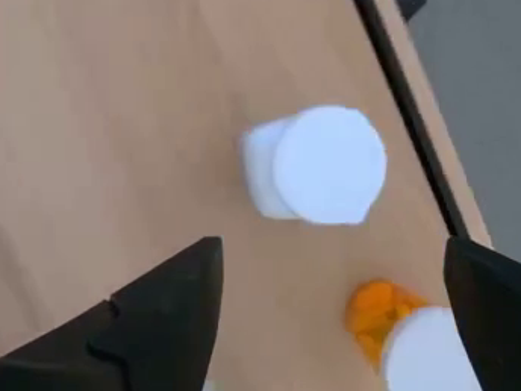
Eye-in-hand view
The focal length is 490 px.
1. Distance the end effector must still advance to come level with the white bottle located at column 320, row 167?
~0.054 meters
